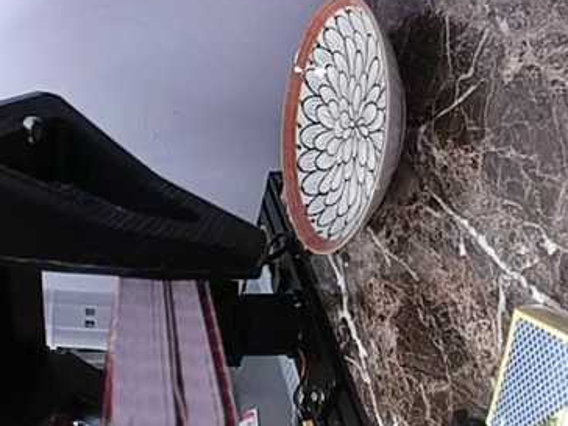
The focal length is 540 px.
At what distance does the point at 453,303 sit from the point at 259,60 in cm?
37.3

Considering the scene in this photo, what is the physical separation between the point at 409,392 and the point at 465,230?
0.122 m

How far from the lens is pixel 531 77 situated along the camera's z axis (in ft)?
0.808

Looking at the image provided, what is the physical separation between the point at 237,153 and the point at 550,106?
447mm

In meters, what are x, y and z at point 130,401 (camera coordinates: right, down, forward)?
(-0.020, 0.026, 0.067)

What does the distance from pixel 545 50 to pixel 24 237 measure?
0.804 ft

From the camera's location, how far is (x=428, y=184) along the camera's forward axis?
0.338 m

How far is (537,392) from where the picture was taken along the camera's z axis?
20.9 cm

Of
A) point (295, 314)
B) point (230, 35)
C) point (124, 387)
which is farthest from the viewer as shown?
point (230, 35)

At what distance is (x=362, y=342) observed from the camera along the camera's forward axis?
0.417 meters

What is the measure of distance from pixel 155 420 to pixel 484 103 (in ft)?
0.885

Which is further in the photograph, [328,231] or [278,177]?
[278,177]

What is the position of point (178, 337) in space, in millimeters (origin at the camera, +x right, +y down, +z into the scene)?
(-17, 20, 83)

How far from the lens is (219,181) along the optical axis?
65.8cm

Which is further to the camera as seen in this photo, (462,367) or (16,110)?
(462,367)

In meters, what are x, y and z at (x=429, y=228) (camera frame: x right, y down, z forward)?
(0.094, 0.011, 0.335)

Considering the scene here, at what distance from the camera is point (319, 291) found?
50.4cm

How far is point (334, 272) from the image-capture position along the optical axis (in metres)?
0.477

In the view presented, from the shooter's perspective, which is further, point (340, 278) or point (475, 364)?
point (340, 278)

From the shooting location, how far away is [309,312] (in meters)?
0.501

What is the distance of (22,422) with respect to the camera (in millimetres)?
135

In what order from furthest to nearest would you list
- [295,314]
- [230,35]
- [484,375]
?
1. [230,35]
2. [295,314]
3. [484,375]

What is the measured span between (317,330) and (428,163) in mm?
209
